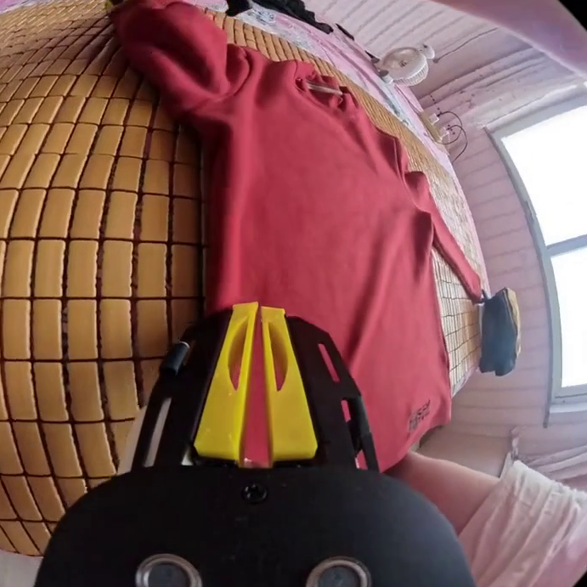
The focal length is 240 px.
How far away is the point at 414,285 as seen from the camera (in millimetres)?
405

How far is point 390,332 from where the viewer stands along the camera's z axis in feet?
1.073

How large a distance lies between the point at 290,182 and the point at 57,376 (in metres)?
0.287

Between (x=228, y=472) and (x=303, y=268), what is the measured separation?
21.3 cm

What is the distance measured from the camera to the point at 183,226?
0.179 m

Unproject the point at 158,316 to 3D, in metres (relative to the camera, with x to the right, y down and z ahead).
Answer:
(-0.098, 0.016, 0.155)

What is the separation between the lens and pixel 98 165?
0.141 m

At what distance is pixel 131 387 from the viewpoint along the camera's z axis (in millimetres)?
133

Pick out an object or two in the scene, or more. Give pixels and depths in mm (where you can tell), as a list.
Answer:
- woven bamboo mat (23, 272)
- red long sleeve (312, 228): 266 mm

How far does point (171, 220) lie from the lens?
17.4cm

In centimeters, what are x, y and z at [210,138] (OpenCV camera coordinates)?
(-7.9, -15.9, 20.4)

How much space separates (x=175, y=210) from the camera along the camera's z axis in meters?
0.177

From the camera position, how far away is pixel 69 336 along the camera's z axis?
0.113m

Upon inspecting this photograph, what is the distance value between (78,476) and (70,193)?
215 mm

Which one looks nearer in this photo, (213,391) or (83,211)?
(213,391)

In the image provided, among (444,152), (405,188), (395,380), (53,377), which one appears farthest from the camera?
(444,152)

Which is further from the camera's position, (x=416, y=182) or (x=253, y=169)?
(x=416, y=182)

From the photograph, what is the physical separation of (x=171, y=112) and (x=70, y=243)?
17.5cm
